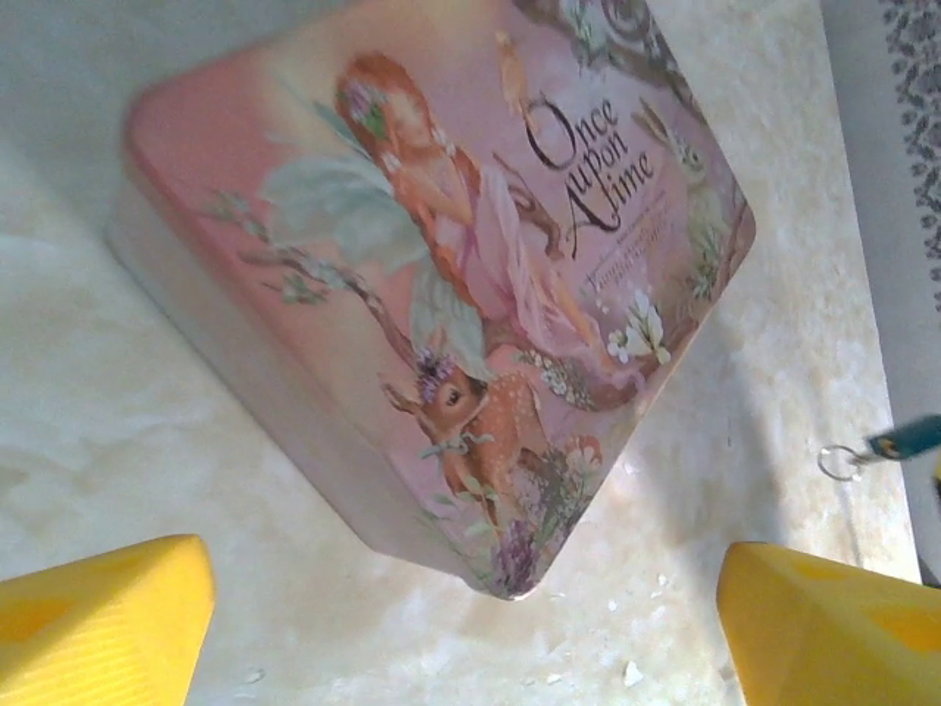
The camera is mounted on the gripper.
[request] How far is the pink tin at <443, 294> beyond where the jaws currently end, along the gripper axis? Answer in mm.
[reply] approximately 100 millimetres
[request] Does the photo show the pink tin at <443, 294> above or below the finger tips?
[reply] above
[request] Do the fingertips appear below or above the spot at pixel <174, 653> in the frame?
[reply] above
